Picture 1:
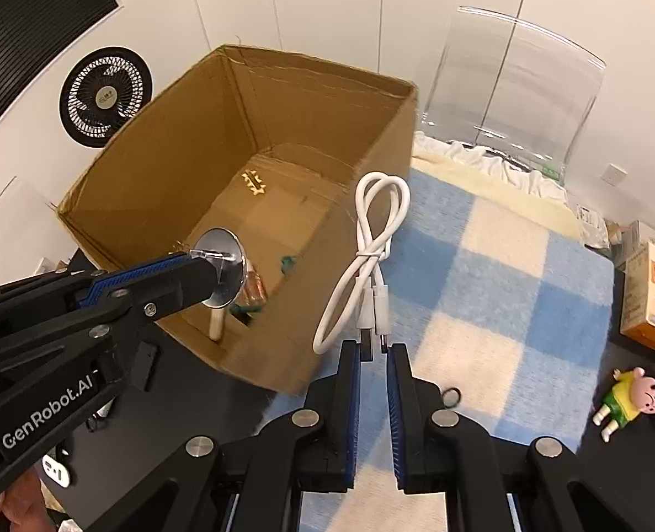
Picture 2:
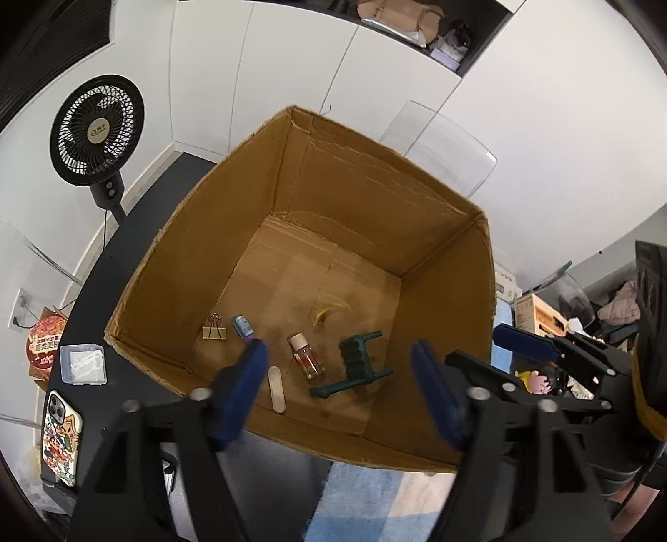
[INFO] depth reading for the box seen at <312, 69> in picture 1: 33.5cm
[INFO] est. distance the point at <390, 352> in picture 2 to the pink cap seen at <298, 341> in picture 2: 14.2cm
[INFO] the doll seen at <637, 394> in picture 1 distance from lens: 26.8cm
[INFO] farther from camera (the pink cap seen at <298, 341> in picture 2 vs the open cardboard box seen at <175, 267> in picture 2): The pink cap
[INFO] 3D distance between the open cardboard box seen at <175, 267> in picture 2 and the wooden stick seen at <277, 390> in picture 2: 20.6cm
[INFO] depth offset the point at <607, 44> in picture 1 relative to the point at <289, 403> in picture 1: 18.1cm
